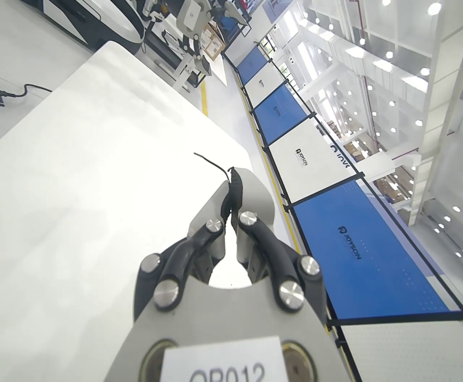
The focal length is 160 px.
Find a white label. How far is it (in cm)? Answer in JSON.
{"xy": [256, 360], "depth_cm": 4.3}
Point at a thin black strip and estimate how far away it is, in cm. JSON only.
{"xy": [357, 175], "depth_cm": 183.5}
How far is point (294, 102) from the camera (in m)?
2.750
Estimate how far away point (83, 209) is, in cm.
21.1
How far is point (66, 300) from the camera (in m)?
0.164
